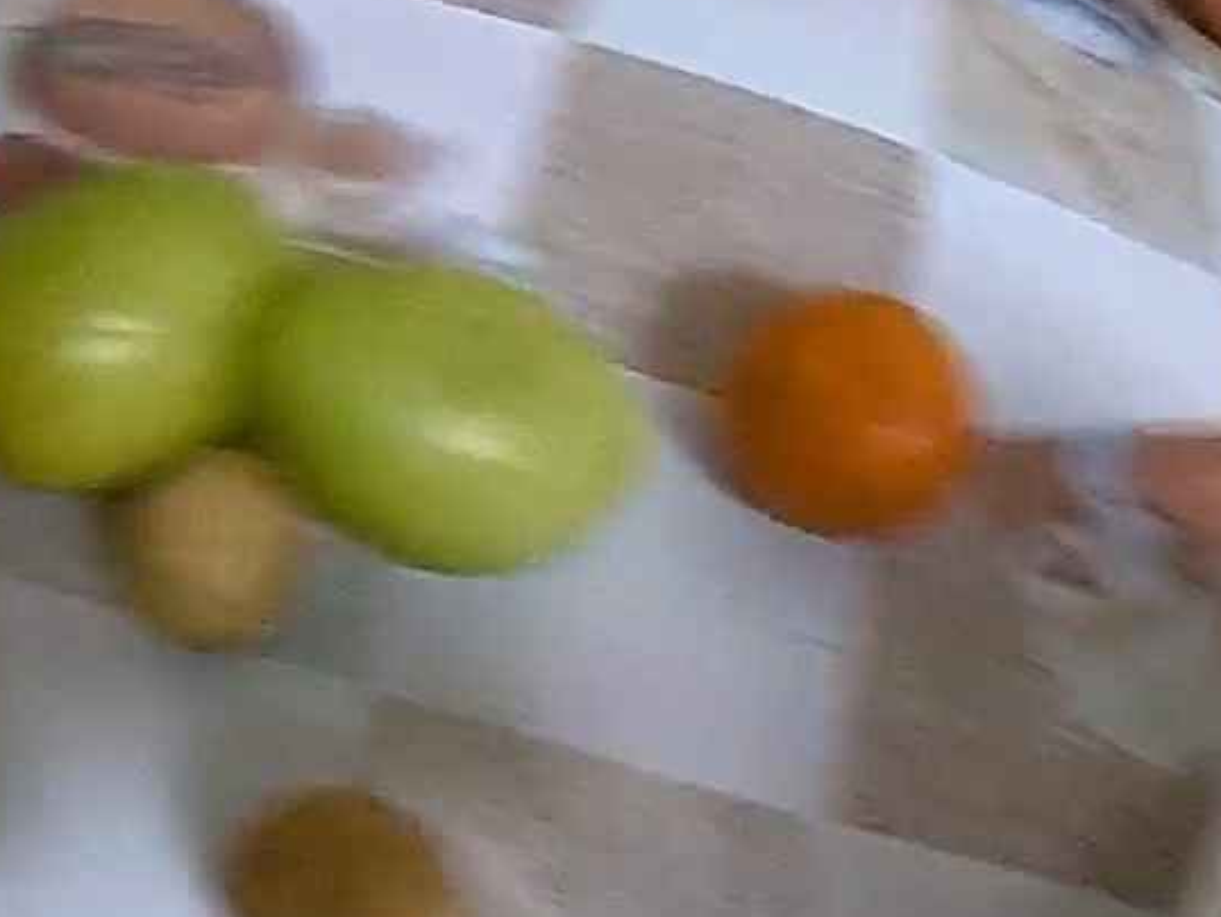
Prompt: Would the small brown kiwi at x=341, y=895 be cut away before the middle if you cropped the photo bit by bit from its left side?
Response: Yes

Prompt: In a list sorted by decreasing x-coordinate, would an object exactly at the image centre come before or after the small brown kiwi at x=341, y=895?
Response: Before

